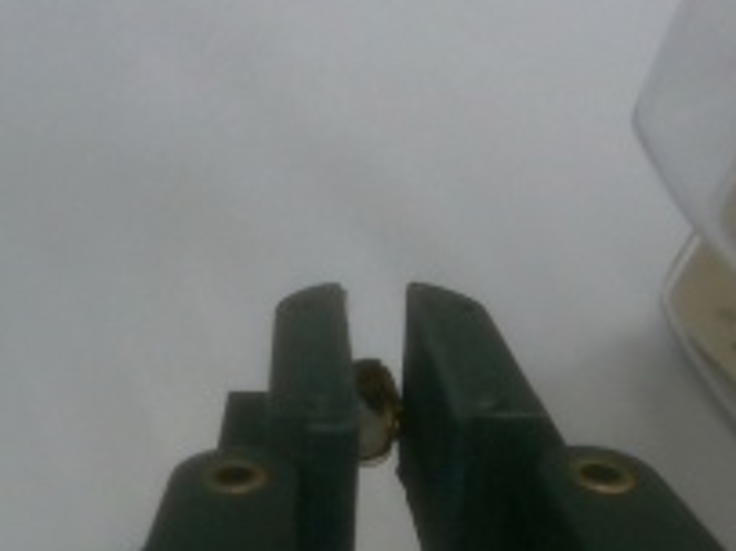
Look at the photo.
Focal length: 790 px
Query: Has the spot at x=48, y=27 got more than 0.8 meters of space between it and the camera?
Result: nope
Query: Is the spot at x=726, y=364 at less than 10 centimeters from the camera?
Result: nope
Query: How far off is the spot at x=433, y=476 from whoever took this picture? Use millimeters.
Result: about 82 millimeters
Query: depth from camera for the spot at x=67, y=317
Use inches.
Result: about 9.2 inches
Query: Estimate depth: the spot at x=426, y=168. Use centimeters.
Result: about 27.9 centimeters
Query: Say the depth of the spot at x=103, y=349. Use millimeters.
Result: about 228 millimeters
